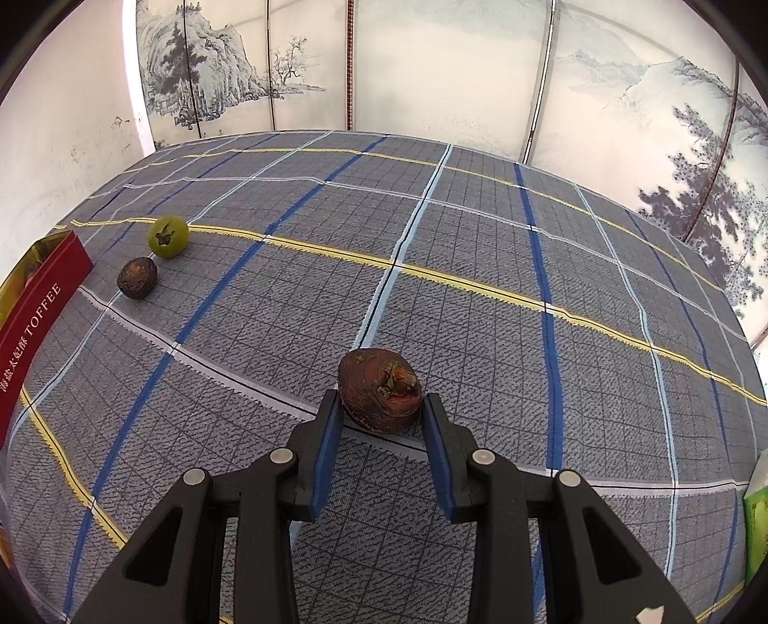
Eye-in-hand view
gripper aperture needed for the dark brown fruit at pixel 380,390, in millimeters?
33

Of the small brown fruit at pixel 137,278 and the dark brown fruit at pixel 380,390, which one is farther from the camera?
small brown fruit

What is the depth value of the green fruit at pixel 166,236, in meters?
0.180

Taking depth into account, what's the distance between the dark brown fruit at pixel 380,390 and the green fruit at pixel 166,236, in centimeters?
20.7

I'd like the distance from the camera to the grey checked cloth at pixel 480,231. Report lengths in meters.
0.230

